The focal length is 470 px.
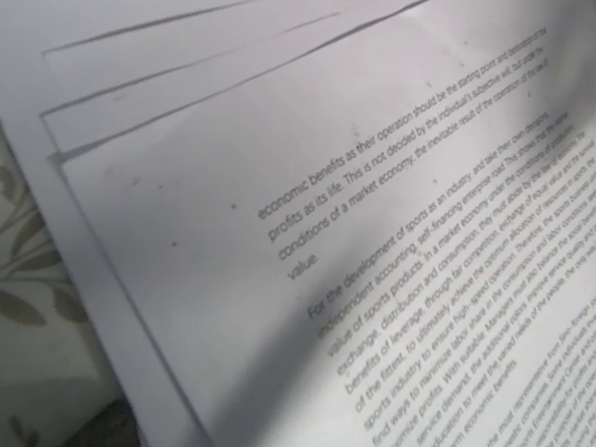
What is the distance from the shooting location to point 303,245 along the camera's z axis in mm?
129

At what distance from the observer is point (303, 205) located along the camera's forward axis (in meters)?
0.129

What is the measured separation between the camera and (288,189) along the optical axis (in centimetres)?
12.7

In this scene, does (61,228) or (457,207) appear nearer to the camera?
(61,228)

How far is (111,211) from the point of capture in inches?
4.29

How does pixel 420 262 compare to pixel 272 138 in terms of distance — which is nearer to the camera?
pixel 272 138

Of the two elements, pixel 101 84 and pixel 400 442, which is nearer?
pixel 101 84

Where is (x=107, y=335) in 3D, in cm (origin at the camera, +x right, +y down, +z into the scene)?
(-3.8, 2.1, 10.9)

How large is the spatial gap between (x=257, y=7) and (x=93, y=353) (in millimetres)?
86

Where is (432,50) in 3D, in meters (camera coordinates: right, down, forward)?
(0.046, -0.055, 0.152)

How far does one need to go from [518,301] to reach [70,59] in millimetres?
152

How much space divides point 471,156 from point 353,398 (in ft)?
0.273

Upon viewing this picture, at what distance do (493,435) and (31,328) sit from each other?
0.135 m

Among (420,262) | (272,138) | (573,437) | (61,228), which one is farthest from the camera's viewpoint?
(573,437)

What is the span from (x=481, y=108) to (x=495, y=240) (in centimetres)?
4.4

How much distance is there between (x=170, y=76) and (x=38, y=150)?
0.031 m

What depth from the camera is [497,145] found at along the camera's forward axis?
0.164 m

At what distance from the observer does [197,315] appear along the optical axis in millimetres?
116

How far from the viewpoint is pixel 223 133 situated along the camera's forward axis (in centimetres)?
12.0

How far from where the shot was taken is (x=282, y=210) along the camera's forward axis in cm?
12.6

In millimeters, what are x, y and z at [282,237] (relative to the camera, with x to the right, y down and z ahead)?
(-3, 3, 126)

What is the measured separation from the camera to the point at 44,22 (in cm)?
10.4

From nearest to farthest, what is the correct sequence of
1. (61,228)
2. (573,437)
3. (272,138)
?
(61,228) → (272,138) → (573,437)
